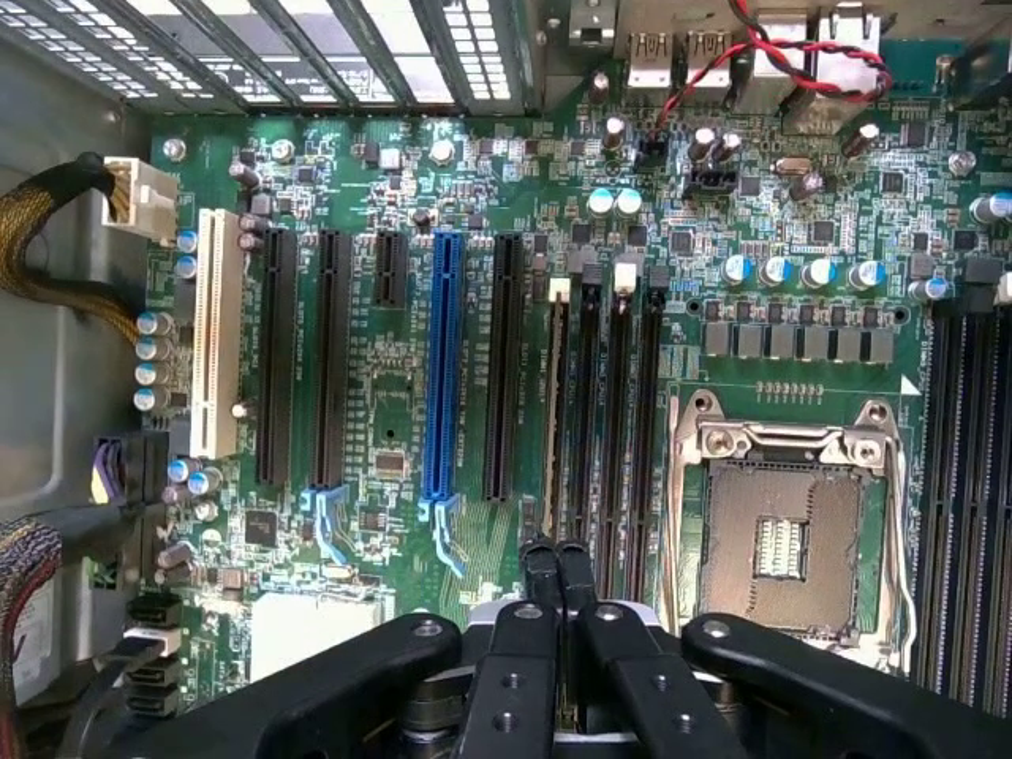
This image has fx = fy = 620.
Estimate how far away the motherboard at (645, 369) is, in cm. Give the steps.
Actual span ≈ 27.1 cm
Endpoints: (139, 393), (934, 356)
Span in the image = sqrt((934 - 139)^2 + (393 - 356)^2) = 796 px
Distance = focal length * actual span / span in the image = 620 * 27.1 / 796 = 21.1 cm
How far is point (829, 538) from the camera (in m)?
0.203
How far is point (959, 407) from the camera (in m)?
0.198
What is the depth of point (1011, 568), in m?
0.196
